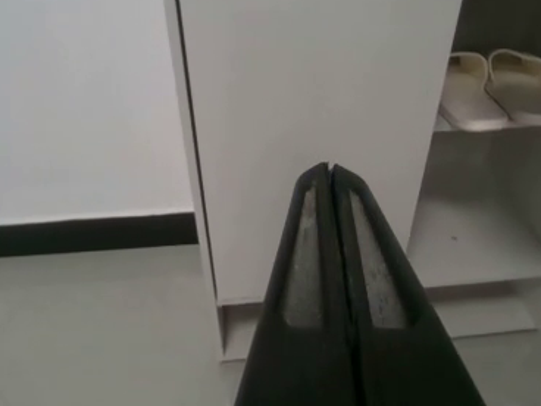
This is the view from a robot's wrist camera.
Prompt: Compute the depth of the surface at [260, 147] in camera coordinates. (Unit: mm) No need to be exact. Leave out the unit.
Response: 488

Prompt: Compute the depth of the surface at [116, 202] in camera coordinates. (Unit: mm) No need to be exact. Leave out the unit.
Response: 841

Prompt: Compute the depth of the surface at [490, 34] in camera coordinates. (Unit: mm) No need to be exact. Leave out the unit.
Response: 726

